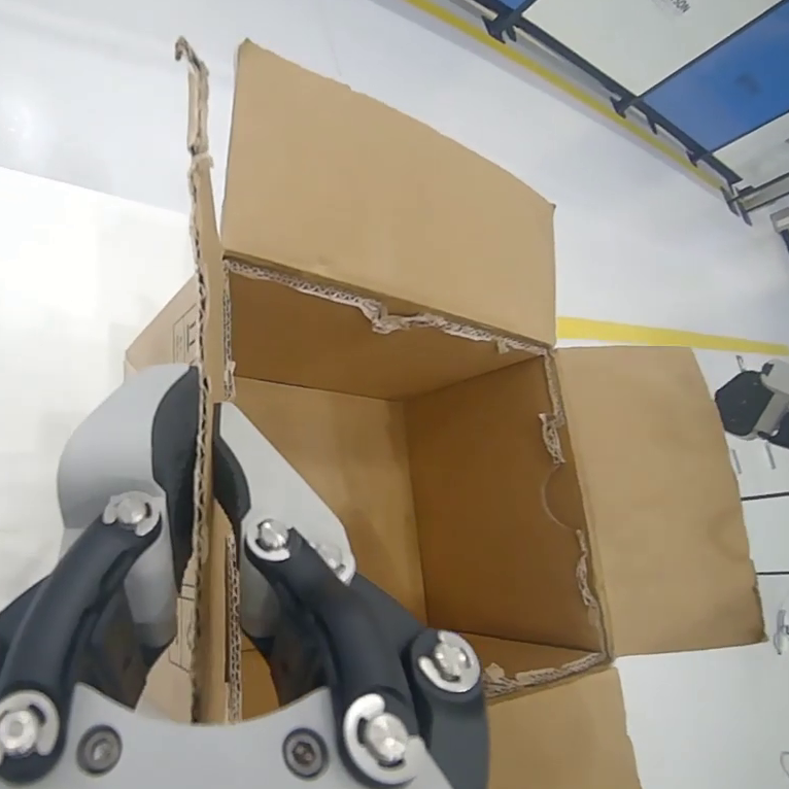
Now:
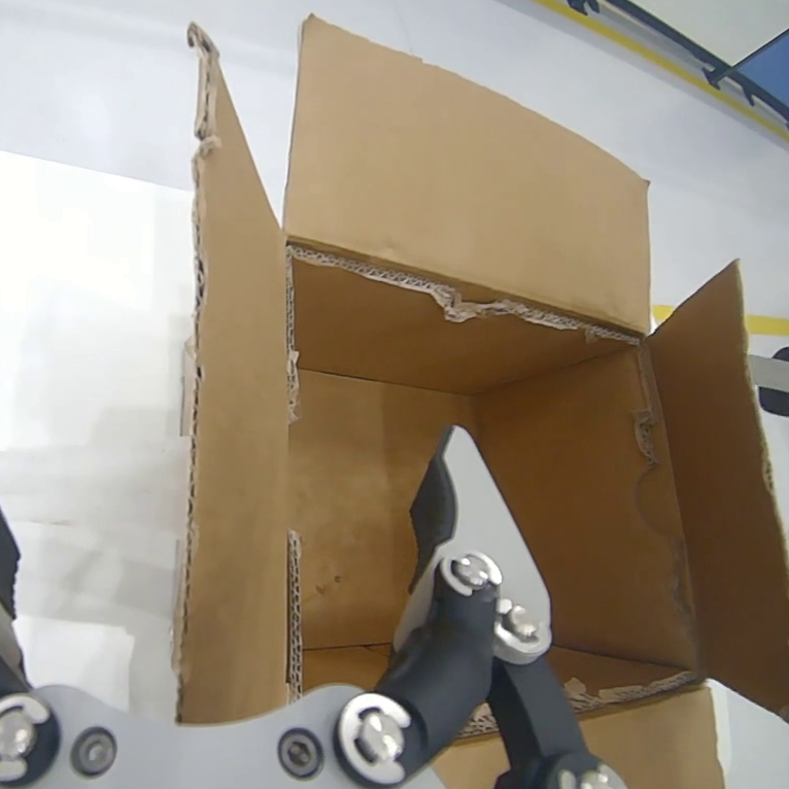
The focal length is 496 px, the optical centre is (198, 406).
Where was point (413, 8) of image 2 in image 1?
[340, 29]
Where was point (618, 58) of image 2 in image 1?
[532, 85]
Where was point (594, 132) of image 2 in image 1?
[507, 155]
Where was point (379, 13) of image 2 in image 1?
[307, 32]
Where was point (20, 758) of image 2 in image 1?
on the gripper
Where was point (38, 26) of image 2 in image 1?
out of view
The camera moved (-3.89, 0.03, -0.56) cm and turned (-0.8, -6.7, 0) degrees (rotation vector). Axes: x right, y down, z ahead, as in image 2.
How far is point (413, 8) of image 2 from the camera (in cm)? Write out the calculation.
Match in image 1: (340, 29)
Lens distortion: too large to triangulate
Depth ~ 169.6 cm
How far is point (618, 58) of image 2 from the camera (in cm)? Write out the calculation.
Match in image 1: (532, 85)
Lens distortion: too large to triangulate
Depth ~ 223.7 cm
